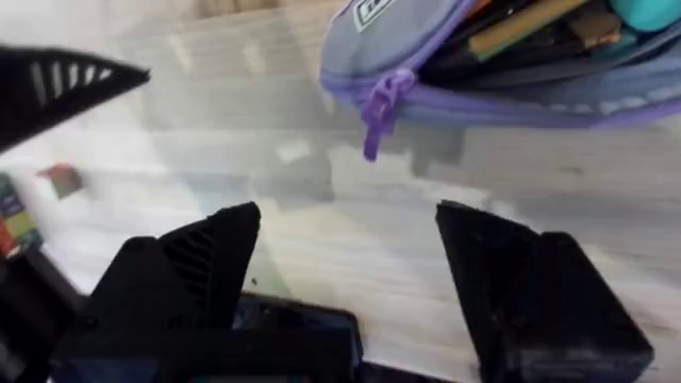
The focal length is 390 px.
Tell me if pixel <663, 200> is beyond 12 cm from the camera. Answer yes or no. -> yes
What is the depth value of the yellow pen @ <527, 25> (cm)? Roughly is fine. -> The yellow pen @ <527, 25> appears at a camera distance of 18 cm.
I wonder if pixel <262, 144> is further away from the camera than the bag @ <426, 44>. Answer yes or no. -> yes
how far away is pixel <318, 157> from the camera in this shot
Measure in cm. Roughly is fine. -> In this image, the depth of pixel <318, 157> is roughly 33 cm.
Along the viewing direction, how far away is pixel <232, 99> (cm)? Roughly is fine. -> Pixel <232, 99> has a depth from the camera of 33 cm.
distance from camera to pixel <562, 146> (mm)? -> The estimated depth of pixel <562, 146> from the camera is 249 mm.
